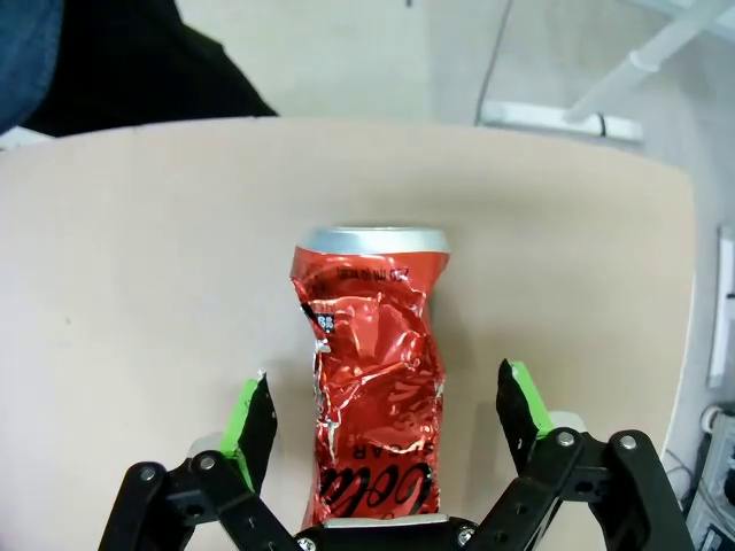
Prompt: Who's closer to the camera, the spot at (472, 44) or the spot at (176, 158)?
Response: The spot at (176, 158).

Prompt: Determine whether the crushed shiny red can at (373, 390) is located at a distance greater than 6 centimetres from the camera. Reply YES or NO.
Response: YES.

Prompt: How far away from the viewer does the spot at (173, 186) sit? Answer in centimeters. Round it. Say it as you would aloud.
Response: Seventeen centimetres.

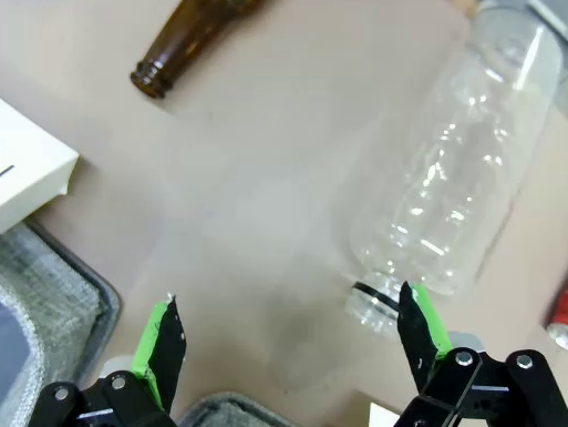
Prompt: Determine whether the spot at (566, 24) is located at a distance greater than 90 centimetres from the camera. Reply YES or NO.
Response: YES.

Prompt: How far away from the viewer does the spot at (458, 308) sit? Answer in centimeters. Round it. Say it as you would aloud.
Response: Twenty-seven centimetres.

